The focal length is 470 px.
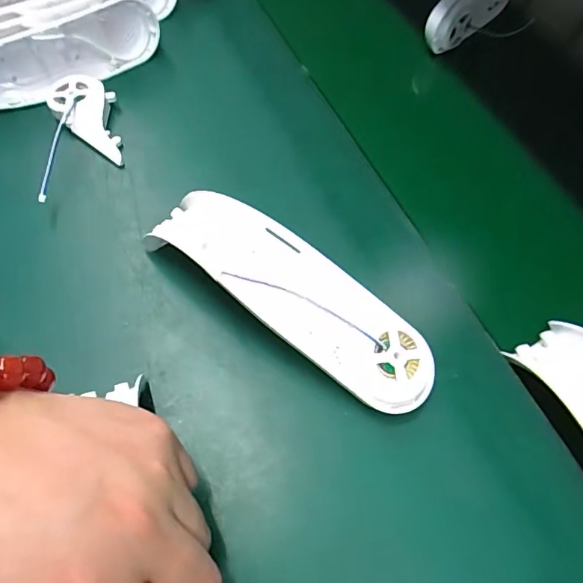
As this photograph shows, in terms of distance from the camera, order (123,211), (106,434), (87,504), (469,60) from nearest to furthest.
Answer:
1. (87,504)
2. (106,434)
3. (123,211)
4. (469,60)

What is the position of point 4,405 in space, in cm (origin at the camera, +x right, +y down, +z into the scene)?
(-10.9, 4.3, 18.0)

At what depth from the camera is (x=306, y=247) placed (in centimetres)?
27.8

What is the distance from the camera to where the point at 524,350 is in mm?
293

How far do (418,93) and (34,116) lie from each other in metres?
0.35

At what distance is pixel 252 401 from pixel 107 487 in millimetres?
110

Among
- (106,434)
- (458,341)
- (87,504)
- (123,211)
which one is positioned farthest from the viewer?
(123,211)

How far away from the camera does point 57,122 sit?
37.0 cm

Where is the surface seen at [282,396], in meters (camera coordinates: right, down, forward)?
(-0.005, 0.059, 0.269)

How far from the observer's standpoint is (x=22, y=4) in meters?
0.38

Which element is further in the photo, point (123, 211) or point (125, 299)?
point (123, 211)

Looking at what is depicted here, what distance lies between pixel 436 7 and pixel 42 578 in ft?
1.58

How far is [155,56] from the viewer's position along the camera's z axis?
1.384ft

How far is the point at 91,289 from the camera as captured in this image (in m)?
0.31

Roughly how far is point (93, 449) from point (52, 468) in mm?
15

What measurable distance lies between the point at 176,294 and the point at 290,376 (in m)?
0.09

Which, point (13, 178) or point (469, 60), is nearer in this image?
point (13, 178)

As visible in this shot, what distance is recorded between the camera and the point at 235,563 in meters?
0.24

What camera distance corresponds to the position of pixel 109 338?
29.3 centimetres

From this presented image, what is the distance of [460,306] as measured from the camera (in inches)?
12.21

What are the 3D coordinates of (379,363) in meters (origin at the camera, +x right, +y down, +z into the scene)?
(0.047, 0.039, 0.255)

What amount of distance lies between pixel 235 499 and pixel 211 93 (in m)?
0.33

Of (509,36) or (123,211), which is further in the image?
(509,36)
